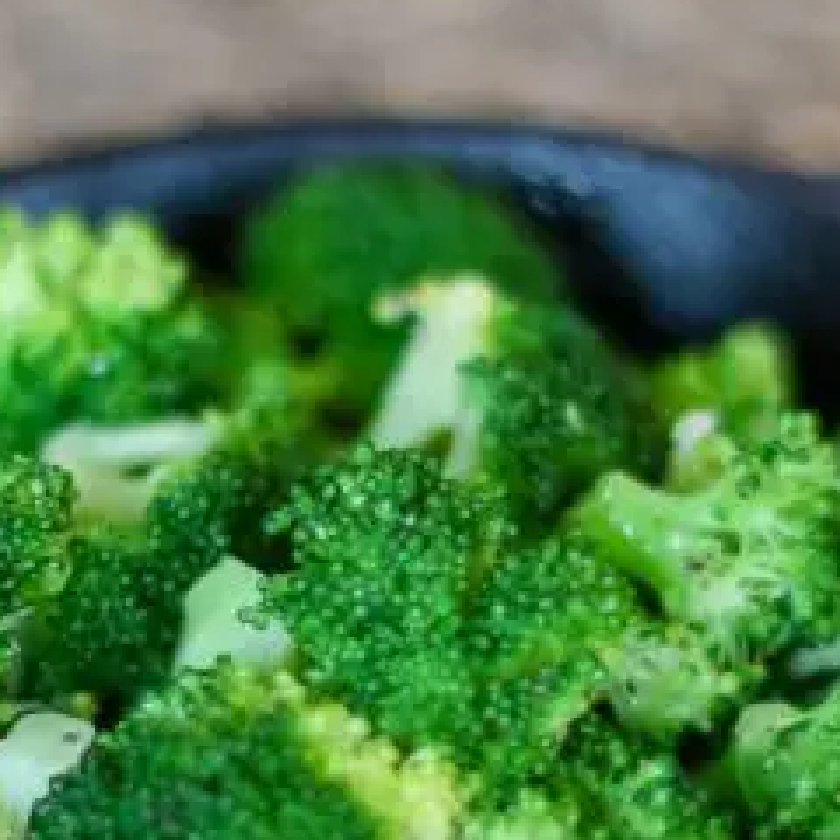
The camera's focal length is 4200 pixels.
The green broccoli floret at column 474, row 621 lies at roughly 42.5 cm from the camera.
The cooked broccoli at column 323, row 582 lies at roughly 42.2 cm from the camera.
